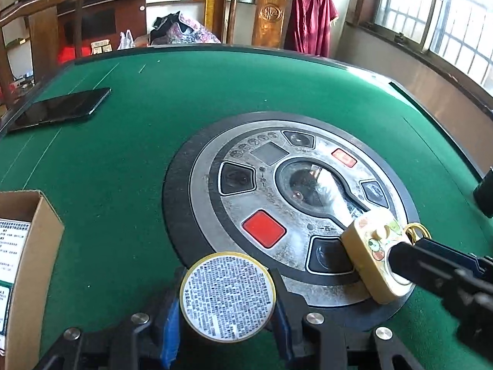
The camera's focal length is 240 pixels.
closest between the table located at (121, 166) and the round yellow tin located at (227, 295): the round yellow tin
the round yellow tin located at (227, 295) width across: 40 mm
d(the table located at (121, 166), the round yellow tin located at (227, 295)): 144 mm
